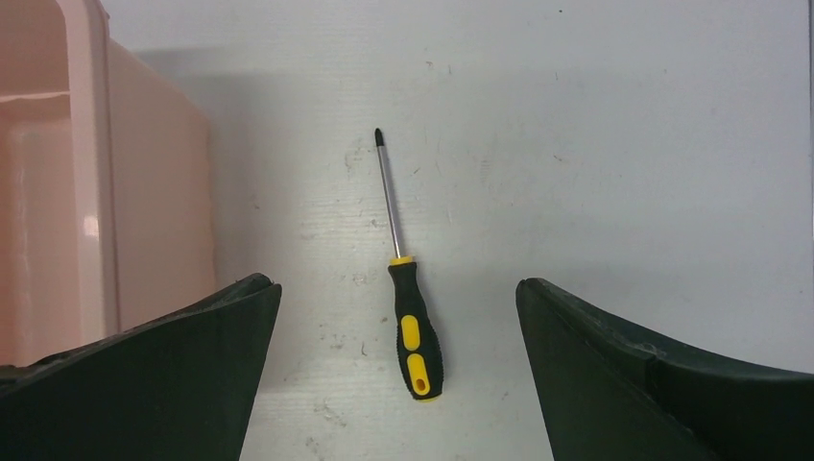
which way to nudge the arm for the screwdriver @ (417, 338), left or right right
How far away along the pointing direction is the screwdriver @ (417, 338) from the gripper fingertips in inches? 1.8 inches
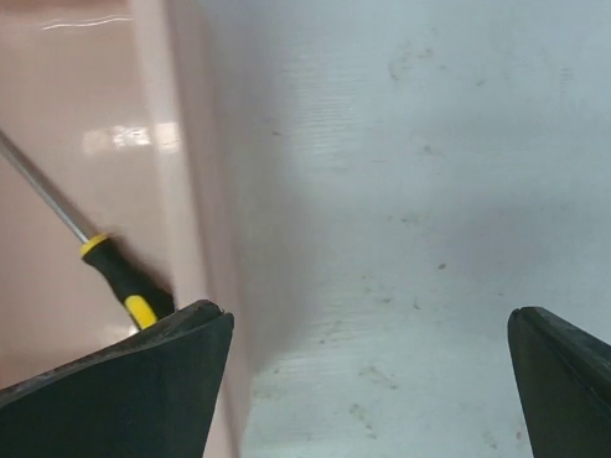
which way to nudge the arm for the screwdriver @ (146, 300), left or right left
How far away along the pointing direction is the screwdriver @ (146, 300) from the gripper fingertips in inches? 3.8 inches
